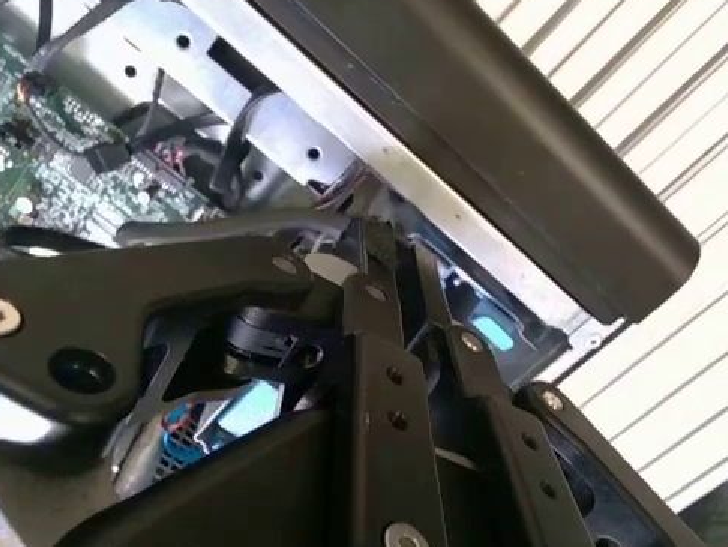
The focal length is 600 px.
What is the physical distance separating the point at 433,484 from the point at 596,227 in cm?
11.8

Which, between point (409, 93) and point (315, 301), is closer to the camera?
point (315, 301)

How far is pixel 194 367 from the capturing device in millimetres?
100

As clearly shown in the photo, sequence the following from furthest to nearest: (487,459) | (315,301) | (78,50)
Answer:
1. (78,50)
2. (315,301)
3. (487,459)

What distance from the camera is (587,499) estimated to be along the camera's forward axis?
102 millimetres

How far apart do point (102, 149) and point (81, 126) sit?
31mm

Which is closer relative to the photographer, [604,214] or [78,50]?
[604,214]

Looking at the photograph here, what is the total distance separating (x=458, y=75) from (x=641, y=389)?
317 mm

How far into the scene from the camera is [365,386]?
0.085 m

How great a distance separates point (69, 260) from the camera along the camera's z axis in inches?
3.22

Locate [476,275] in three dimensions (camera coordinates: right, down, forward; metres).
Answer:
(0.036, 0.001, 0.191)

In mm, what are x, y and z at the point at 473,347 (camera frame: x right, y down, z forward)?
(23, 15, 123)

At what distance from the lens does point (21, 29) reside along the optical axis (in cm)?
29.5

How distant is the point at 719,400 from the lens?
15.63 inches

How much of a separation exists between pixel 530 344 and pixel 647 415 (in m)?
0.252

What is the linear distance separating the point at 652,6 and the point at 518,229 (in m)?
0.206

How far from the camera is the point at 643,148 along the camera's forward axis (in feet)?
1.082

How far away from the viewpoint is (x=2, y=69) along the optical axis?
0.291 meters

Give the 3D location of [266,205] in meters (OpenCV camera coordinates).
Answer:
(-0.054, -0.038, 0.333)

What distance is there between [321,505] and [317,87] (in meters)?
0.111

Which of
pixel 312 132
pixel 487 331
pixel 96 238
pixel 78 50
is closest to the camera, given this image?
pixel 487 331

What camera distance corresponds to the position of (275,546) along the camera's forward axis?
2.53 inches
